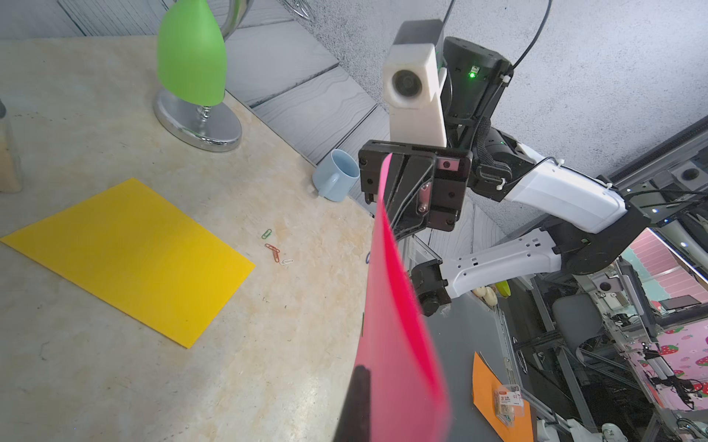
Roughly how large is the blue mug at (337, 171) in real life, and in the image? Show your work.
True size ≈ 12.5 cm
Opposite edges: (320, 195), (349, 155)
Size in the image = √((349 - 320)² + (195 - 155)²) = 49 px
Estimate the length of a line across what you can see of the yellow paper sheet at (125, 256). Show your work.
True size ≈ 15.0 cm
Opposite edges: (101, 299), (161, 196)
Size in the image = √((161 - 101)² + (299 - 196)²) = 119 px
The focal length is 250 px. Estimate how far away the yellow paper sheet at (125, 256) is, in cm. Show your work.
Distance from the camera = focal length × true size / size in the image = 250 × 15.0 / 119 = 31.5 cm
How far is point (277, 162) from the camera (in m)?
0.579
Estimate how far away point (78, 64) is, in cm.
39.8
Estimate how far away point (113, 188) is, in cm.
33.7
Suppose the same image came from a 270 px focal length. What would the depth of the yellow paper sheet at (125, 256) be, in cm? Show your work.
Distance from the camera = focal length × true size / size in the image = 270 × 15.0 / 119 = 34.0 cm
